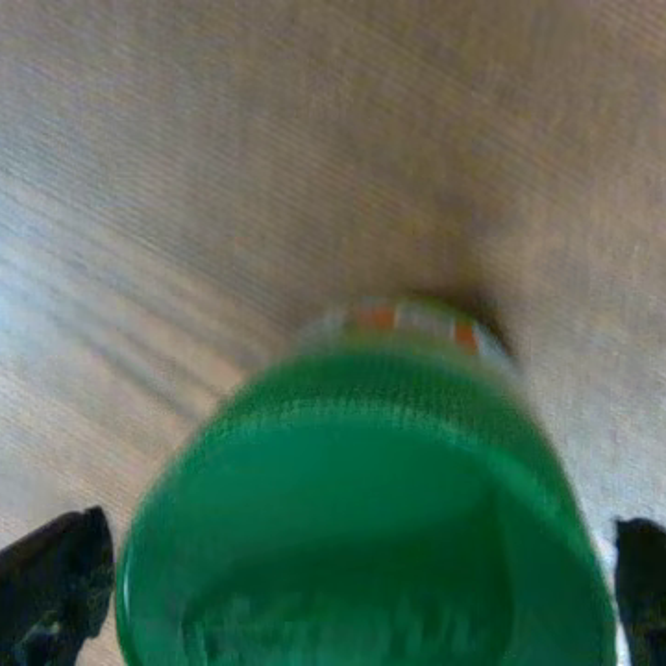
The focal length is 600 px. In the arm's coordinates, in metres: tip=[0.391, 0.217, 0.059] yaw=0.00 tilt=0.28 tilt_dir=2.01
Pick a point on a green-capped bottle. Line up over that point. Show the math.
Green-capped bottle: at (372, 461)
Going straight down, the gripper lands at: (346, 551)
Error right in the image ≈ 0.006 m
Error up in the image ≈ 0.023 m
Image right, in the arm's axes = (cos(yaw), sin(yaw)) = (cos(0.00), sin(0.00)) = (1.000, 0.000)
Image up, in the arm's axes = (-sin(yaw), cos(yaw)) = (0.000, 1.000)
Move = error right × image right + error up × image up = 0.006 × (1.000, 0.000) + 0.023 × (0.000, 1.000) = (0.006, 0.023) m
Target = tip + move = (0.391, 0.217) + (0.006, 0.023) = (0.397, 0.240) m
Distance to move = √(0.006² + 0.023²) = 0.024 m
Lined up already (within 0.02 m)? 0.024 ≥ 0.02, so no
